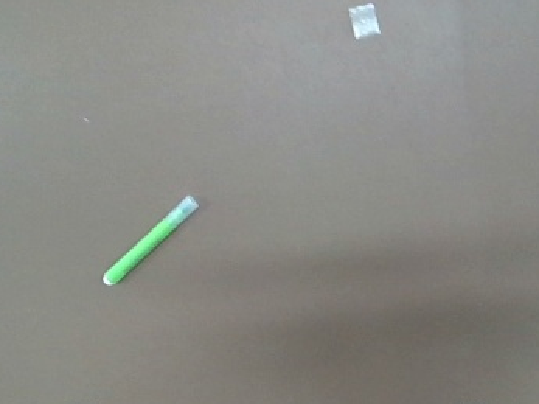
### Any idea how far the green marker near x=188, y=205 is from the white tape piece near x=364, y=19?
Around 25.9 centimeters, point to point.

